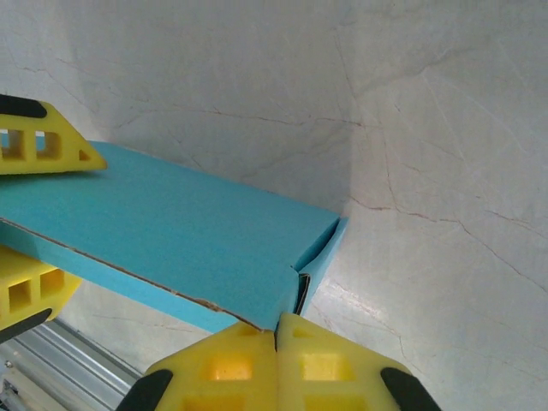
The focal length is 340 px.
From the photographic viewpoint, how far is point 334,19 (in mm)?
198

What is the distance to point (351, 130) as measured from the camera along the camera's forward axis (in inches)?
8.18

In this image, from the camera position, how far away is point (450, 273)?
0.675ft

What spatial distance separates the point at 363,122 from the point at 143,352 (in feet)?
0.914

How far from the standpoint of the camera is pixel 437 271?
0.682 feet

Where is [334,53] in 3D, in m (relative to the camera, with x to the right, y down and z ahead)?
(0.039, -0.092, 0.202)

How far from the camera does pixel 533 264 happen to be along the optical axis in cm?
18.9

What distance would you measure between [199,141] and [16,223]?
15.1cm

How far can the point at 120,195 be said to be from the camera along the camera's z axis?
0.482 ft

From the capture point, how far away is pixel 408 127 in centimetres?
19.7

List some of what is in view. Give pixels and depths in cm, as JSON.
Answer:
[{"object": "box", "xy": [171, 231], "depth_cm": 12.4}]

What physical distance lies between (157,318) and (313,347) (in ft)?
0.852

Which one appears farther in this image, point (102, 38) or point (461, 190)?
point (102, 38)

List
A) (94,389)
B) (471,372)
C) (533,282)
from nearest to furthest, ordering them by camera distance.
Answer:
1. (533,282)
2. (471,372)
3. (94,389)

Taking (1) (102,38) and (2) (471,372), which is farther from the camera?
(1) (102,38)

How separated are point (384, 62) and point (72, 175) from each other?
176 millimetres

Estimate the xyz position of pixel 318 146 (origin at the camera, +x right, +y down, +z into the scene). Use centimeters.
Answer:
(3.1, -3.9, 21.7)

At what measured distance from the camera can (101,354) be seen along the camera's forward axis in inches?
13.13
